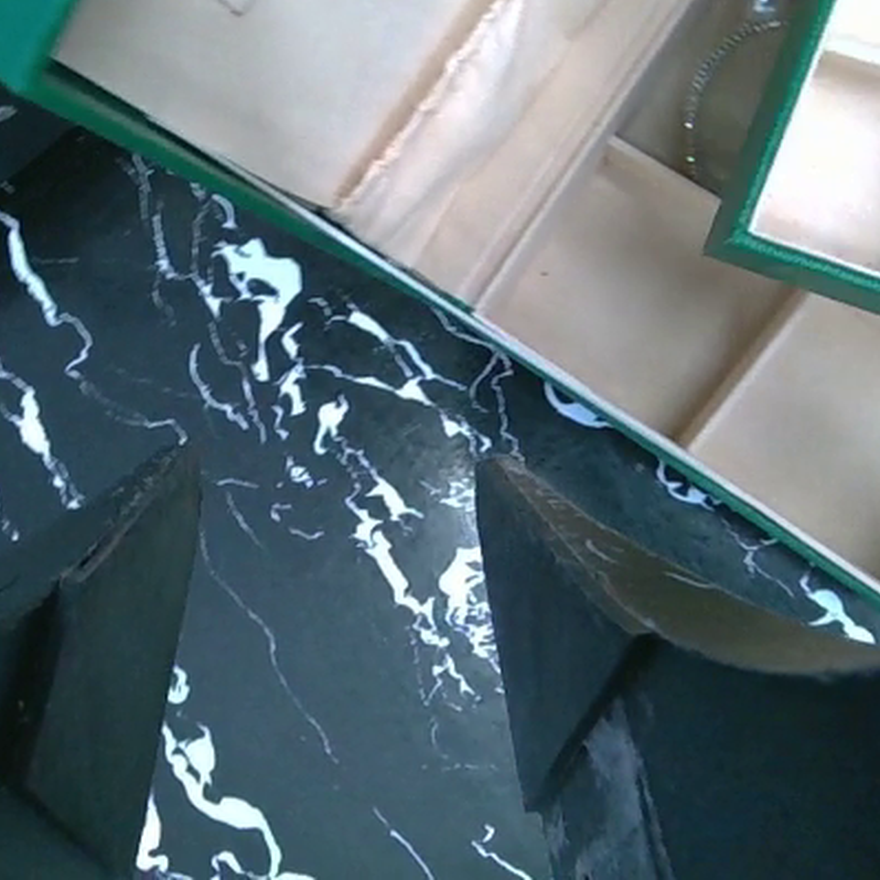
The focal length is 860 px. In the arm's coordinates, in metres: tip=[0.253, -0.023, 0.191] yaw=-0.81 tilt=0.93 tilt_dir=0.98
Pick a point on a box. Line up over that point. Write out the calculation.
Box: at (426, 54)
Spot straight below the gripper: (477, 425)
Gap right in the image ≈ 0.003 m
Gap up in the image ≈ 0.098 m
Image right, in the arm's axes = (cos(yaw), sin(yaw)) = (cos(-0.81), sin(-0.81)) = (0.689, -0.724)
Image up, in the arm's axes = (-sin(yaw), cos(yaw)) = (0.724, 0.689)
Move = gap right * image right + gap up * image up = 0.003 * (0.689, -0.724) + 0.098 * (0.724, 0.689) = (0.073, 0.065) m
Goal = tip + move = (0.253, -0.023) + (0.073, 0.065) = (0.326, 0.042) m
Distance to move = sqrt(0.073^2 + 0.065^2) = 0.098 m
Lined up before the move (within 0.02 m)? 0.098 >= 0.02, so no
